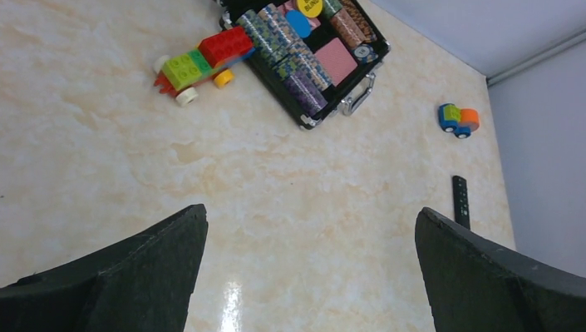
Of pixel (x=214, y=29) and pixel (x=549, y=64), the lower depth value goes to pixel (x=214, y=29).
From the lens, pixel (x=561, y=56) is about 35.1 inches away.
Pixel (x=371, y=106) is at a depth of 26.7 inches.
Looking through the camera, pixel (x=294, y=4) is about 24.0 inches away.
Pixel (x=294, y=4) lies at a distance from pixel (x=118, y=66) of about 12.3 inches.
